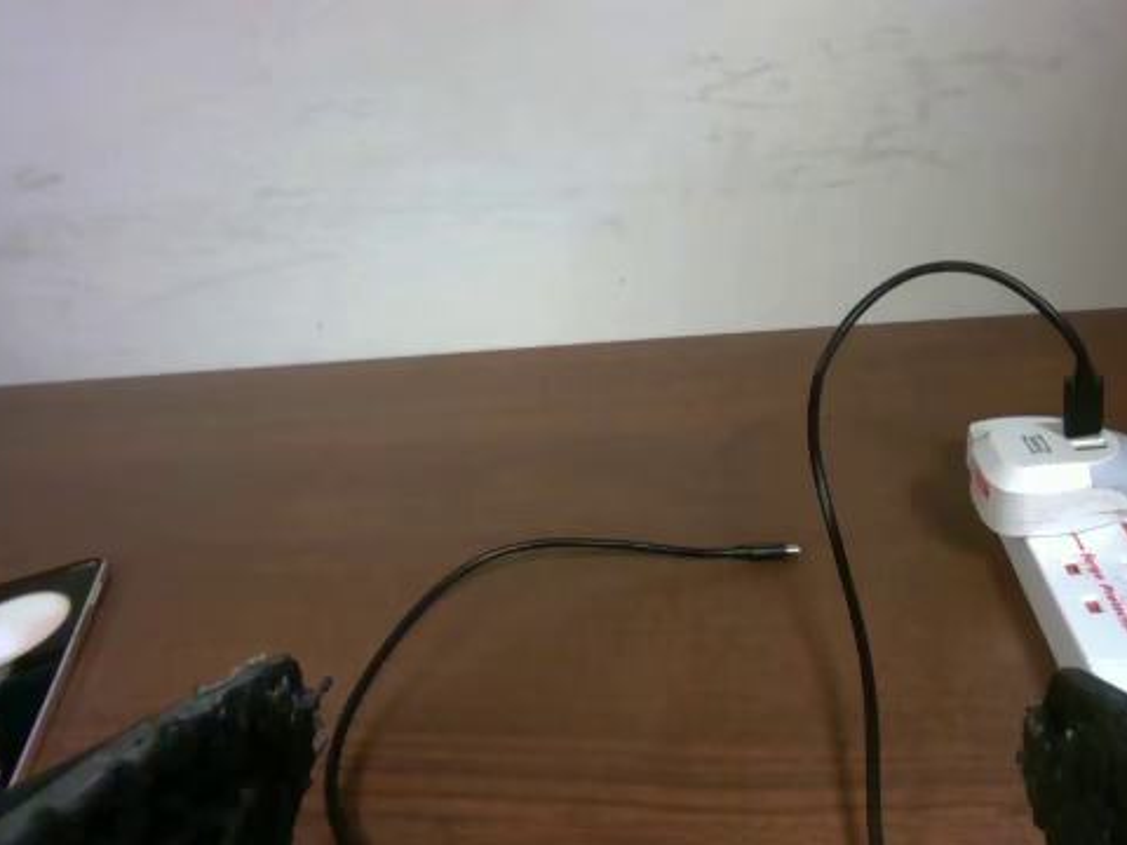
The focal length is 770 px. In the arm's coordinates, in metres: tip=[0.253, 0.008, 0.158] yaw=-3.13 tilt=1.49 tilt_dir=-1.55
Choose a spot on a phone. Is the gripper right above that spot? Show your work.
Phone: at (10, 632)
Going straight down, the gripper lands: below the picture
Gap right in the picture ≈ -0.355 m
Gap up in the picture ≈ 0.210 m
Picture right, in the arm's axes = (cos(yaw), sin(yaw)) = (cos(-3.13), sin(-3.13)) = (-1.000, -0.012)
Picture up, in the arm's axes = (-sin(yaw), cos(yaw)) = (0.012, -1.000)
Move = gap right * picture right + gap up * picture up = -0.355 * (-1.000, -0.012) + 0.210 * (0.012, -1.000) = (0.358, -0.206) m
New position = tip + move = (0.253, 0.008) + (0.358, -0.206) = (0.611, -0.198) m
Length of the move = sqrt(0.358^2 + (-0.206)^2) = 0.413 m
Lined up (within 0.02 m)? 0.413 >= 0.02, so no
